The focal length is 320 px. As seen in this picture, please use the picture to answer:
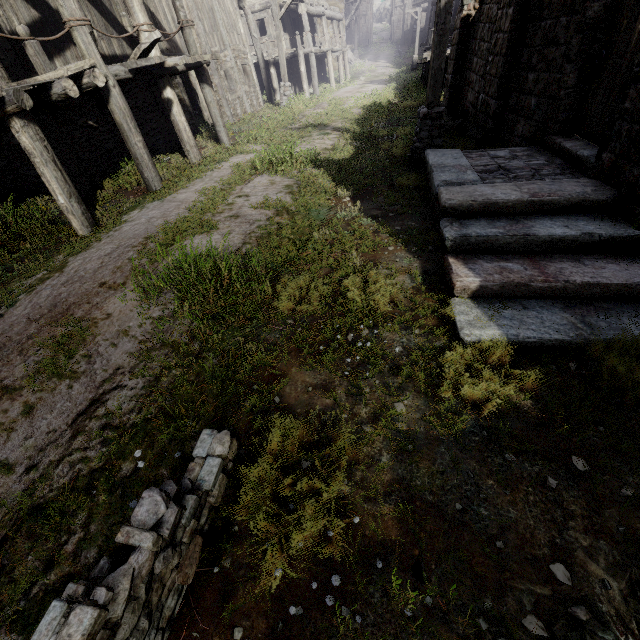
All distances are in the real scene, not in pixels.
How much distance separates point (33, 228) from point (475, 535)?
917 centimetres

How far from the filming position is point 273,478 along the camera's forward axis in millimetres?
2666

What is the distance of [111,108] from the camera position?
294 inches

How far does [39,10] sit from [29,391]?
10226 mm

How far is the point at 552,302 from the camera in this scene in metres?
3.85

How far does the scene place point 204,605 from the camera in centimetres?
225

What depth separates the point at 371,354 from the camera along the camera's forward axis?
3.63 meters

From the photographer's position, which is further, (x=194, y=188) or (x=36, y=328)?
(x=194, y=188)

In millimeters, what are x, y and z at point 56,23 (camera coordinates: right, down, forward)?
(-6845, -7702, 8312)

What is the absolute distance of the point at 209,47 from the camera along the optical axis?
14.4 m

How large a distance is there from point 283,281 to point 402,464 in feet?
9.72

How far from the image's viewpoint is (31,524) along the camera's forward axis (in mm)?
2549

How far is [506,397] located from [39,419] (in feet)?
15.6

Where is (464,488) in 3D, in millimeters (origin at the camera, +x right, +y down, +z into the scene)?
(1185, 1382, 2625)

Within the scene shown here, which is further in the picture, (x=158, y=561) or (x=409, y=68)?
(x=409, y=68)

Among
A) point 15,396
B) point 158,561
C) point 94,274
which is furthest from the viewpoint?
point 94,274

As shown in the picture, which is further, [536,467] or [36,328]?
[36,328]

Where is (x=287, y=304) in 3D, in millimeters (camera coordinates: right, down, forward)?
(-448, -214, 4414)

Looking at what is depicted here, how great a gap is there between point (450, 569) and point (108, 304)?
505cm

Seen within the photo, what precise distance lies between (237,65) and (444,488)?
70.6 feet

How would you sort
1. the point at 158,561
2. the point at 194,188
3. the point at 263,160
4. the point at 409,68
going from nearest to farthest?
1. the point at 158,561
2. the point at 194,188
3. the point at 263,160
4. the point at 409,68

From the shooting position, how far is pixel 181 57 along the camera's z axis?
837 cm

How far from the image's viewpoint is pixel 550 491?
2.55 m
